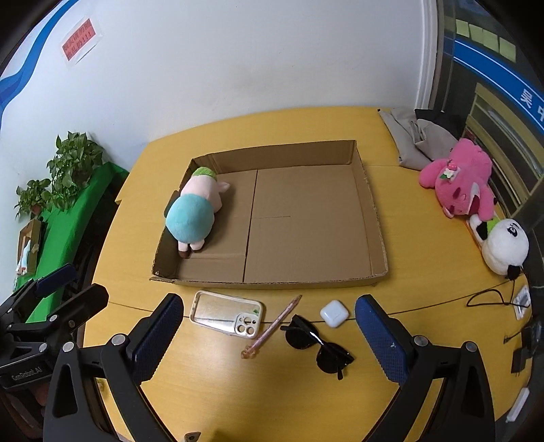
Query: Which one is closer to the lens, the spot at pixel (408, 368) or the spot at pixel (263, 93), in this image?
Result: Should be the spot at pixel (408, 368).
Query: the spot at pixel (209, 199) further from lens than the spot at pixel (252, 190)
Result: no
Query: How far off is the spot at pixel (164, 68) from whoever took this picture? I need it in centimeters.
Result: Around 55.5 centimetres.
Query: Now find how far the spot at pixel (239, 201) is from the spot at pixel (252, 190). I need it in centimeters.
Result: About 4.4 centimetres.
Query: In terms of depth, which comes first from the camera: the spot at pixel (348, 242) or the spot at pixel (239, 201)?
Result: It looks like the spot at pixel (348, 242) is nearer.
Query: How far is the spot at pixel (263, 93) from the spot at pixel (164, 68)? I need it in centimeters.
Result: Best guess: 42.8 centimetres.
